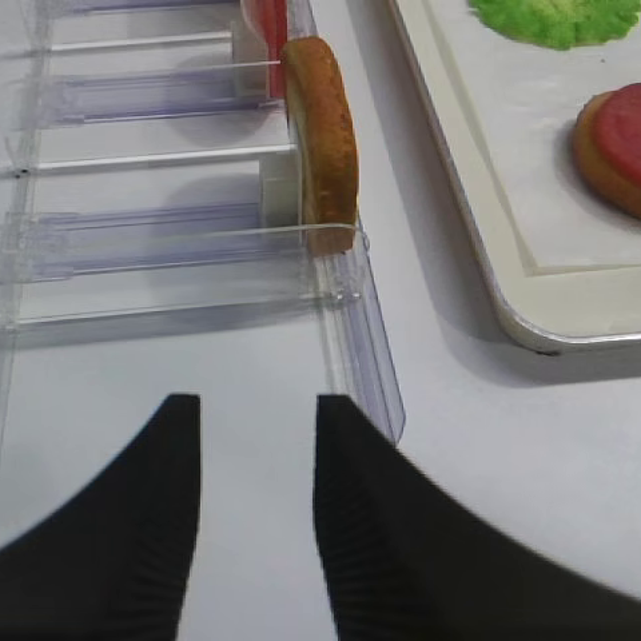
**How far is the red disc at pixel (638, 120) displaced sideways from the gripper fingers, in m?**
0.206 metres right.

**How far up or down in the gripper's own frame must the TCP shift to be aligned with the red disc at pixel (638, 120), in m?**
0.025 metres up.

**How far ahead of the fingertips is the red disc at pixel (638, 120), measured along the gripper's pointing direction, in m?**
Approx. 0.257 metres.

